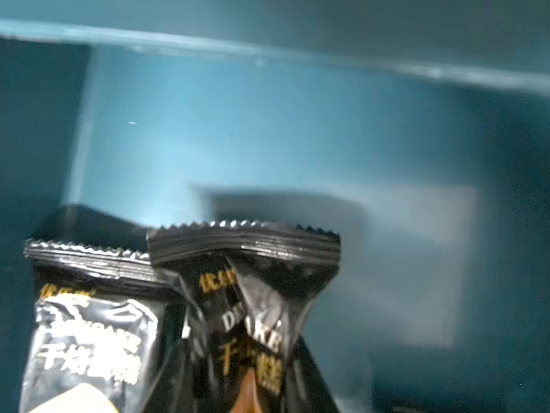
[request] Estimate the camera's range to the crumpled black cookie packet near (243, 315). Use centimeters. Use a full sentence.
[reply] From the viewpoint of this photo, the crumpled black cookie packet near (243, 315) is 8 cm away.
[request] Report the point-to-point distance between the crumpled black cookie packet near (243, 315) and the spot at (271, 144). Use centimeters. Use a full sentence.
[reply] Between the crumpled black cookie packet near (243, 315) and the spot at (271, 144), the distance is 6 cm.
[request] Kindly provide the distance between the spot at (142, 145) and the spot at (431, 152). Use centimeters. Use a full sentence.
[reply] As the crow flies, the spot at (142, 145) to the spot at (431, 152) is 10 cm.
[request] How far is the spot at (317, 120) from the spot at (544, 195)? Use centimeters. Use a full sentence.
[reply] Going straight from the spot at (317, 120) to the spot at (544, 195) covers 8 cm.
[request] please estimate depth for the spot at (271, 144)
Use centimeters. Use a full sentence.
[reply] The spot at (271, 144) lies at roughly 12 cm from the camera.
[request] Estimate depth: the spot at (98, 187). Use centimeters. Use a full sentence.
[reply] The spot at (98, 187) appears at a camera distance of 11 cm.
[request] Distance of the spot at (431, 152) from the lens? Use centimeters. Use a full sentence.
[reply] From the lens, the spot at (431, 152) is about 12 cm away.
